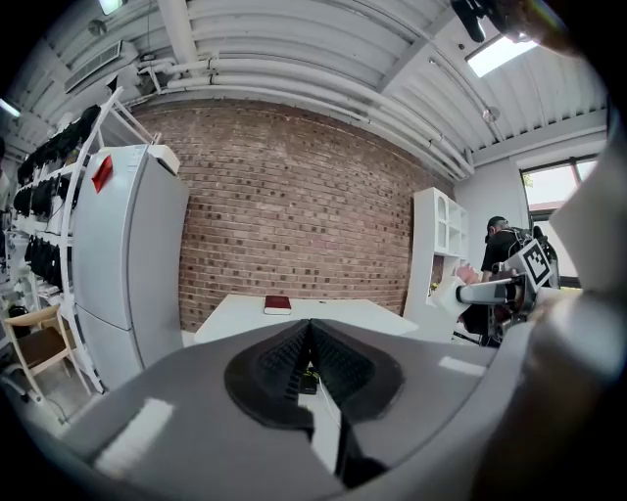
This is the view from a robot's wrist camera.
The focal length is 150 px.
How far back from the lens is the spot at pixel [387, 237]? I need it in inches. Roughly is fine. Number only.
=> 56
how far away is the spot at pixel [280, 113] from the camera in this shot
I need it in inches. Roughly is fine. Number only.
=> 44
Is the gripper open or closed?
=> The gripper appears to be closed, with its fingers brought together.
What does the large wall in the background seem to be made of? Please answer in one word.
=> Brick
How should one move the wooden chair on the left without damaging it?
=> Lift it by its frame.
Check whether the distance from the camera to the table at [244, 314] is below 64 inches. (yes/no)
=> yes
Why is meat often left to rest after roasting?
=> Resting allows the juices to redistribute, so that the meat remains moist when it is carved.
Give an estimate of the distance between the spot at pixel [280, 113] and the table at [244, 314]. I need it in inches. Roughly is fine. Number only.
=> 69
